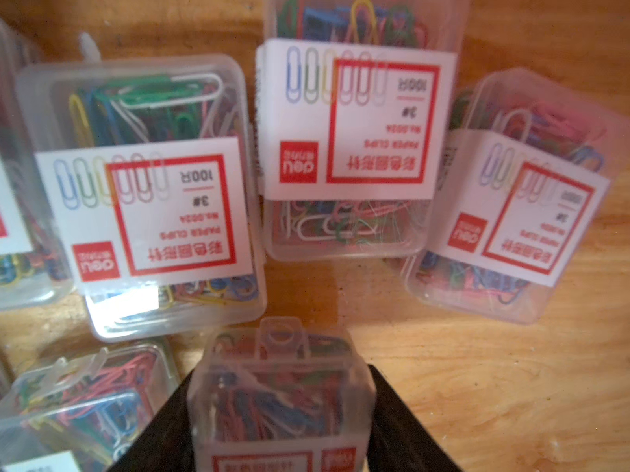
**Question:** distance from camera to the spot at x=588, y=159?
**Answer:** About 9.2 centimeters.

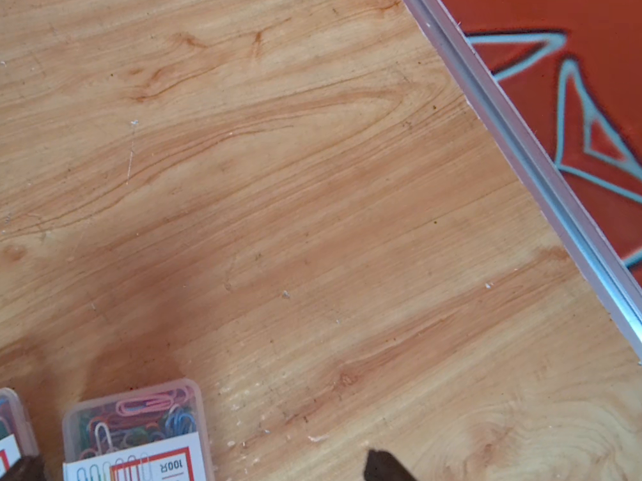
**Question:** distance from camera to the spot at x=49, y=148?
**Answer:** About 18.3 centimeters.

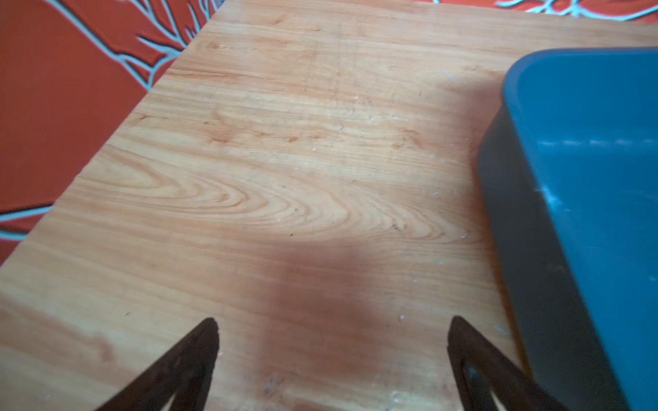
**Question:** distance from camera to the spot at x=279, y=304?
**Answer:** About 15.3 centimeters.

